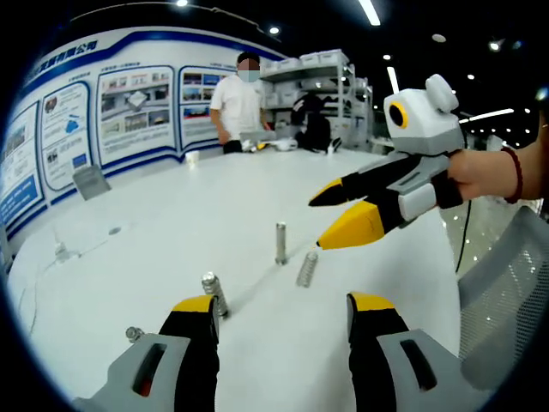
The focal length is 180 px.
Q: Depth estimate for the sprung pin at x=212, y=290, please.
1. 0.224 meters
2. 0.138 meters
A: 2
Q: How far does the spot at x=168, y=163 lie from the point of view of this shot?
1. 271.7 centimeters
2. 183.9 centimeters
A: 2
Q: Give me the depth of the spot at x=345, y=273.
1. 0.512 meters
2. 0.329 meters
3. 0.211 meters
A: 3
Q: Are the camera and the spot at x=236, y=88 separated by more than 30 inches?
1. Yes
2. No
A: 1
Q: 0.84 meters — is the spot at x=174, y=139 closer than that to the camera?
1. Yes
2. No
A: 2
